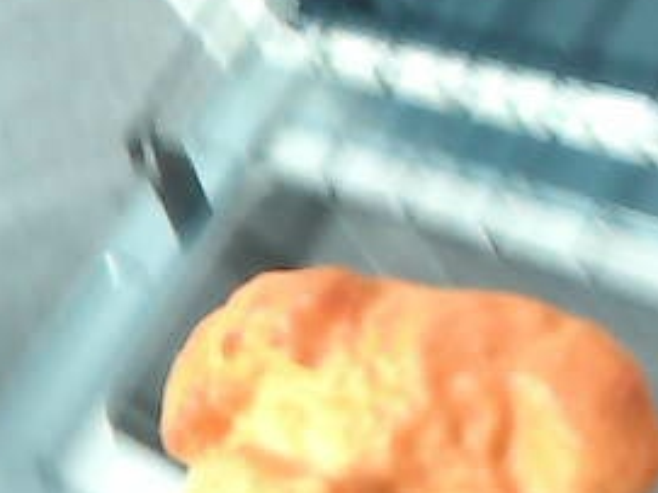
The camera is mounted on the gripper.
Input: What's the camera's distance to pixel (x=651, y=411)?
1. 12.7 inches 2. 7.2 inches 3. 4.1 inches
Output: 3.
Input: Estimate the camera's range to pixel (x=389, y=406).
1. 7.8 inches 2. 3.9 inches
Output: 2.
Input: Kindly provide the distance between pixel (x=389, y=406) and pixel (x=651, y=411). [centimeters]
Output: 2.7 centimeters
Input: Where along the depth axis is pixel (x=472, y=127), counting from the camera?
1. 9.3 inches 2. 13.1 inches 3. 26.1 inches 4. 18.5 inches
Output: 2.
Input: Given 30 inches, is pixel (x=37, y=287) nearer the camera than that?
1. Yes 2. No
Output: 1.
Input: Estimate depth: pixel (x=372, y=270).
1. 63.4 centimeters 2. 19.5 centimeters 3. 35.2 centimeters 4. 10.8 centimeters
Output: 3.
